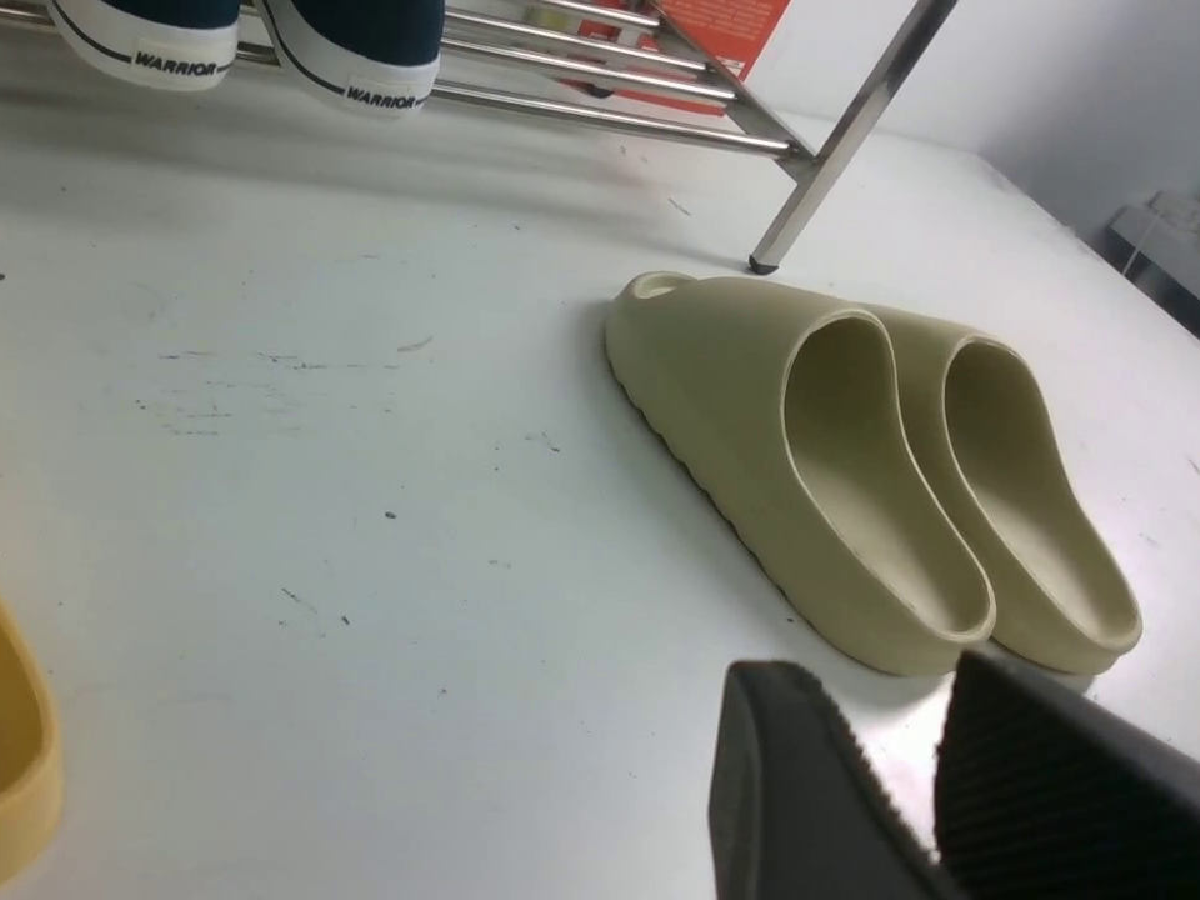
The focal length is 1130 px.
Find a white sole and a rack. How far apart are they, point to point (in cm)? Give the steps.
White sole: at (168, 58), depth: about 42.9 cm
Rack: at (618, 66), depth: about 73.9 cm
Gap in the image plane: about 24.3 cm
Depth gap = 73.9 - 42.9 = 31.0 cm
Total distance = sqrt(gap in the image plane^2 + depth gap^2) = sqrt(24.3^2 + 31.0^2) = 39.4 cm
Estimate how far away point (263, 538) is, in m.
0.39
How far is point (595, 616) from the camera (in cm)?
42.3
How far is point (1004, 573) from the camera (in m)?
0.49
